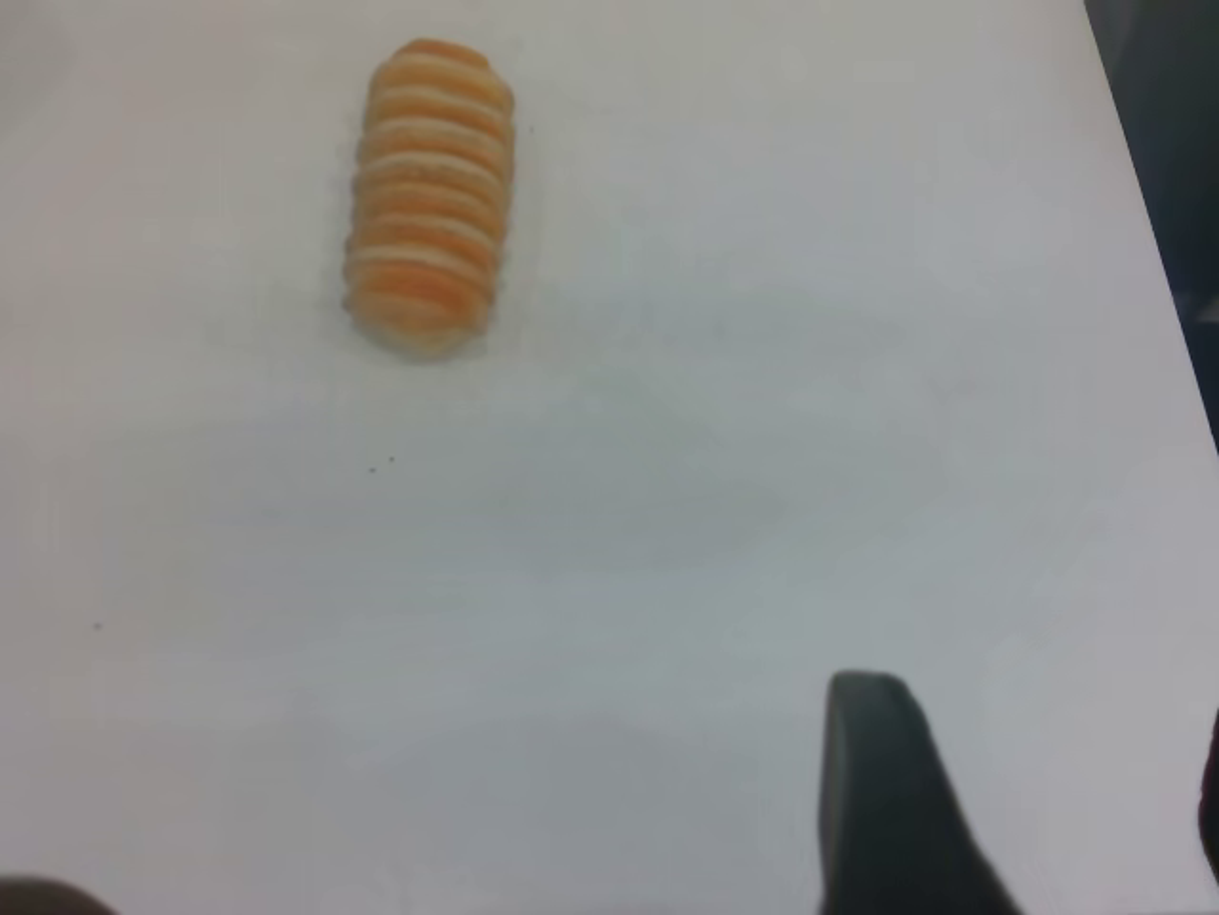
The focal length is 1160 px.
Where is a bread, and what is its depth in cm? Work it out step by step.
Position in the image: (429, 195)
Opposite edges: (353, 190), (508, 207)
Size in the image = sqrt((508 - 353)**2 + (207 - 190)**2) = 156 px
True size ~ 6.4 cm
Depth = focal length * true size / size in the image = 1160 * 6.4 / 156 = 47.6 cm
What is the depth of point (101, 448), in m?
0.452
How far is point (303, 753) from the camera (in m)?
0.408
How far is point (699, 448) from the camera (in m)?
0.473
